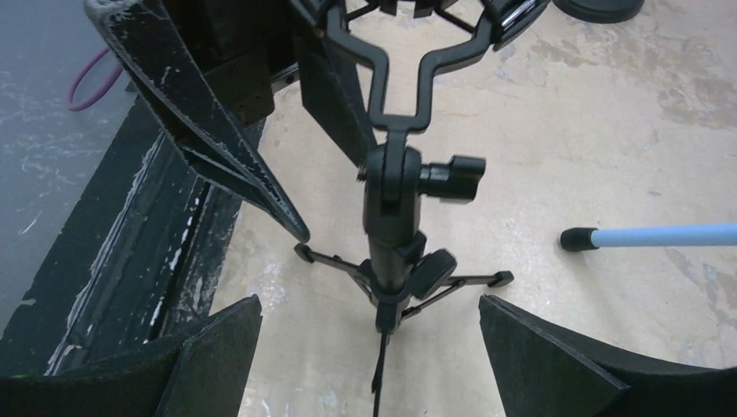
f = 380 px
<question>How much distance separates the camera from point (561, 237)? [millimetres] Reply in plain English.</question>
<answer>Along the camera's viewing axis, point (561, 237) is 307 millimeters out.</answer>
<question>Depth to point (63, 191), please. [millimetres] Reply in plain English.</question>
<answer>The image puts point (63, 191) at a depth of 349 millimeters.</answer>
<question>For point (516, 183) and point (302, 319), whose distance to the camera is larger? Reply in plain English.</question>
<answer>Of the pair point (516, 183) and point (302, 319), the one farther out is point (516, 183).</answer>
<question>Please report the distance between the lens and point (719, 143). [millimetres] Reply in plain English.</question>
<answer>The image puts point (719, 143) at a depth of 357 millimeters.</answer>
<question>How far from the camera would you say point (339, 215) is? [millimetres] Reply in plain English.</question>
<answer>In camera coordinates, point (339, 215) has a depth of 335 millimeters.</answer>
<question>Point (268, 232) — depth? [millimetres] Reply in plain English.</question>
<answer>In this image, the depth of point (268, 232) is roughly 329 millimeters.</answer>
